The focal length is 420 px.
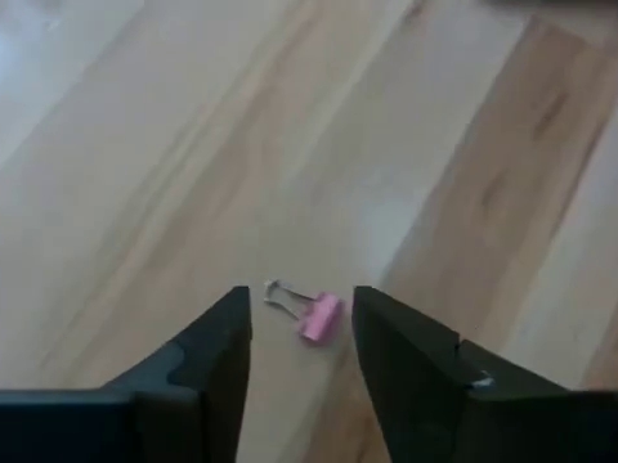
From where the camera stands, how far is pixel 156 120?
0.150 m

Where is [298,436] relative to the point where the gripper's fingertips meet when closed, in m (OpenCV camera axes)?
(-0.004, 0.043, 0.017)

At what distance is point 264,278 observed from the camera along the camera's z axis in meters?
0.139

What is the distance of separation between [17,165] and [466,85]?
0.169 metres

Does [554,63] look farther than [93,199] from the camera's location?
Yes

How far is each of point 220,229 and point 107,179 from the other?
0.045m

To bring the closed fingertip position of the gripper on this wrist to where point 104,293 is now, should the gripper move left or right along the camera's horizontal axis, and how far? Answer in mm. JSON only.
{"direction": "left", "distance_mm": 68}

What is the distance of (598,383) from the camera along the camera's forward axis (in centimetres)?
14.0

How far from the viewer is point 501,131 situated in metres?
0.161

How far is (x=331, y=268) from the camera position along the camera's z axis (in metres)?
0.142

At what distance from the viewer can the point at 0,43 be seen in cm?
15.2

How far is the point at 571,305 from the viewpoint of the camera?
146mm

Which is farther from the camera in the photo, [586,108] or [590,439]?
[586,108]

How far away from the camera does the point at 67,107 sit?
0.148 m

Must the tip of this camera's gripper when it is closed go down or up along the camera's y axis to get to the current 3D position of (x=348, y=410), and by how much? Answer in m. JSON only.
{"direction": "down", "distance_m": 0.036}

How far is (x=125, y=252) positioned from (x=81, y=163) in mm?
37

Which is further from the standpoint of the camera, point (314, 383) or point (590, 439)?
point (314, 383)

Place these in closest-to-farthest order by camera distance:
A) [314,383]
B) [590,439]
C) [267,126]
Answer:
[590,439], [314,383], [267,126]

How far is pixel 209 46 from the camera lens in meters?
0.160

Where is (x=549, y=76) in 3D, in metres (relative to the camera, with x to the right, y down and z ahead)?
(0.093, -0.060, 0.170)

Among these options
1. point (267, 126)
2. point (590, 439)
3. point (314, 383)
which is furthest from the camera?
point (267, 126)

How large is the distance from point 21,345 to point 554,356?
0.172m

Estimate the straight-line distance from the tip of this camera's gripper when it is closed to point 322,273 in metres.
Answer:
0.032

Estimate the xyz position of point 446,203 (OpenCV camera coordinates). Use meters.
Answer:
(0.048, -0.010, 0.152)

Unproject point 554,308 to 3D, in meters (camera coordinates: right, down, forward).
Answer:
(0.081, 0.026, 0.146)

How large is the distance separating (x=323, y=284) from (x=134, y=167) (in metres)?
0.078

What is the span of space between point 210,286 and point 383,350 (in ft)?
0.225
